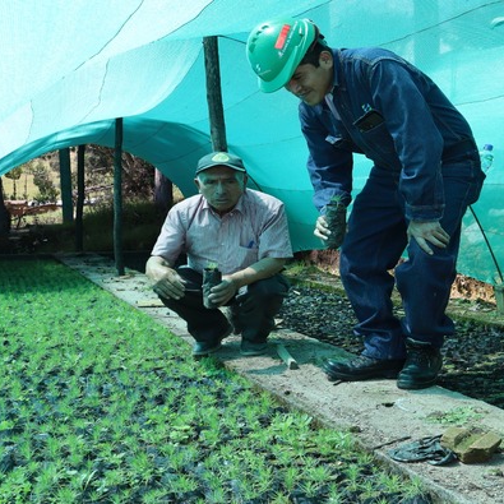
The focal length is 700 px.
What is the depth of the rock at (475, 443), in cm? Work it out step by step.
Edges: (440, 440), (501, 443)
Real size ~ 17.4 cm
Size in pixels = sqrt((501 - 440)**2 + (443 - 440)**2) = 61 px
Distance from the camera = focal length * real size / size in pixels = 700 * 17.4 / 61 = 199.7 cm
